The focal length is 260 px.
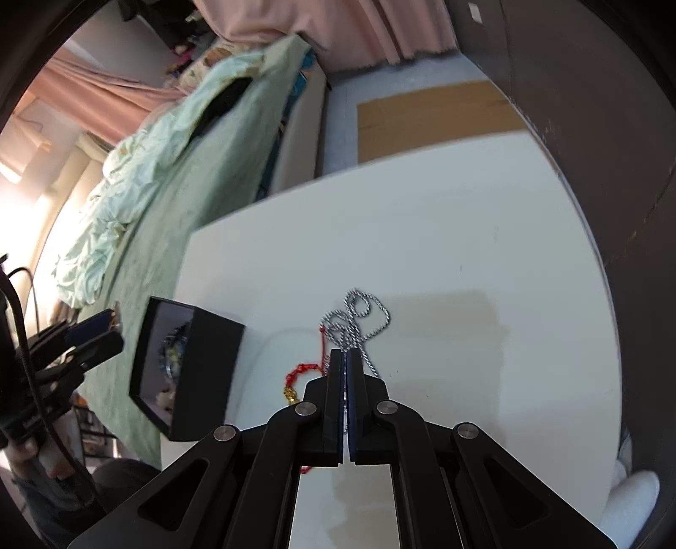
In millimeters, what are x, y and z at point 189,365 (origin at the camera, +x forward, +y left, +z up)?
(172, 119, -58)

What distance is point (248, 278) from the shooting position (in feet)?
0.81

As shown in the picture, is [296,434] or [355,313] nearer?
[296,434]

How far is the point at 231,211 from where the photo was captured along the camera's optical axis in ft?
1.43

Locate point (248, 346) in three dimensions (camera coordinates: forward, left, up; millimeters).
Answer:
(219, 83, -49)

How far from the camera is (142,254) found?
0.43 meters

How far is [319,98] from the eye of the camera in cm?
96.1

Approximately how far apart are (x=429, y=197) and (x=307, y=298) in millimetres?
127

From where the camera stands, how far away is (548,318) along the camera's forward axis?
0.403 ft

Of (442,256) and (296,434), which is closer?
(296,434)

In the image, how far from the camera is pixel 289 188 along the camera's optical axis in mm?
636

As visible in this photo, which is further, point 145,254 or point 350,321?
point 145,254

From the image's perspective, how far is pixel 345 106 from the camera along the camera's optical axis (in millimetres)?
1074

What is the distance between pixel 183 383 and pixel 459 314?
0.21 m

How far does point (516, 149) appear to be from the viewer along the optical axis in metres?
0.17

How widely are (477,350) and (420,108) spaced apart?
110.6 centimetres

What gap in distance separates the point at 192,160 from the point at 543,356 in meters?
0.71
